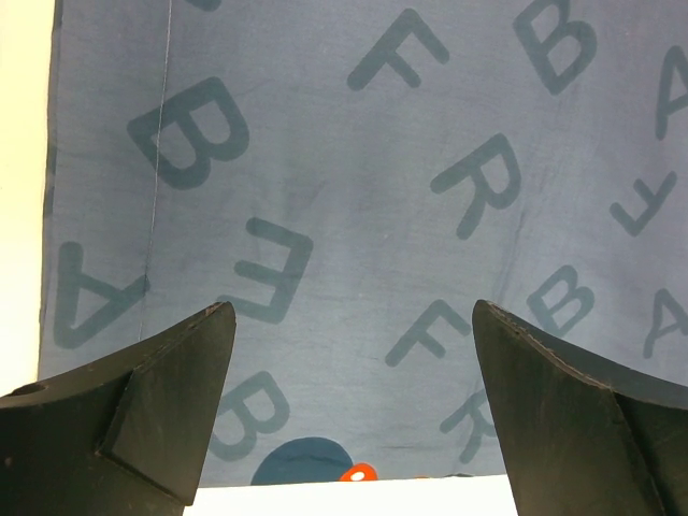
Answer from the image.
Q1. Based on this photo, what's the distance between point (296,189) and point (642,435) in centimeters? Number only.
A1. 20.6

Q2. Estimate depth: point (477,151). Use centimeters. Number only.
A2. 26.5

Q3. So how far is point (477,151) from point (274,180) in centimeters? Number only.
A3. 12.9

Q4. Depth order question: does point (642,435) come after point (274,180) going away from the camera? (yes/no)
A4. No.

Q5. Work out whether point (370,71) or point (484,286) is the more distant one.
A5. point (484,286)

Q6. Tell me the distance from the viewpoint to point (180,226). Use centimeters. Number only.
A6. 23.0

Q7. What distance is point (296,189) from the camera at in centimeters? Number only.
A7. 24.2

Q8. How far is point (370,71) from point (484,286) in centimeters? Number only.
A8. 15.8

